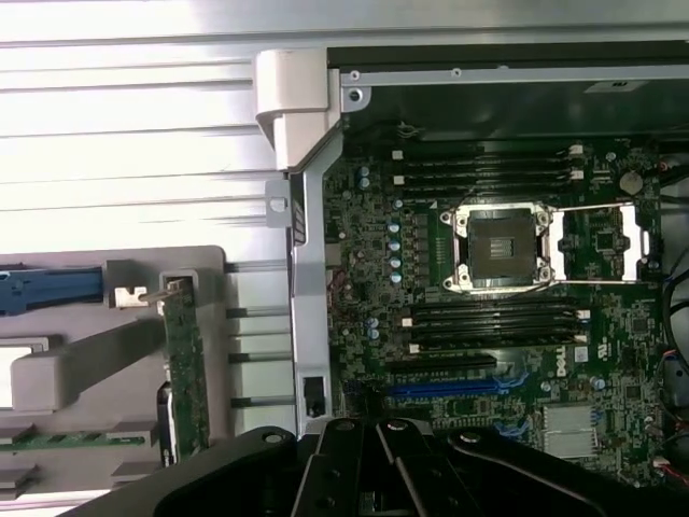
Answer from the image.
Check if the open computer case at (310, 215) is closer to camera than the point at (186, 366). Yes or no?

Yes

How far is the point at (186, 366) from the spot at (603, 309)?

34.6 cm

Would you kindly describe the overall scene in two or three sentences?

An open computer sits on the right, exposing its internal components and some dark cables along the right edge. On the left, a grey fixture holding a blue part and green circuit boards rests on a ridged, silvery metal surface. Black gripper fingers reach in from the bottom of the view.

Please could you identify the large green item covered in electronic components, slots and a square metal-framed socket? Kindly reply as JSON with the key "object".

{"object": "motherboard"}

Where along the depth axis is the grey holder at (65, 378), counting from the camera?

22.8 cm

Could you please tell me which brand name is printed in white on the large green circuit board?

The brand name printed on the board is DELL.

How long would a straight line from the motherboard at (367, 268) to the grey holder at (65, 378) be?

22.1 cm

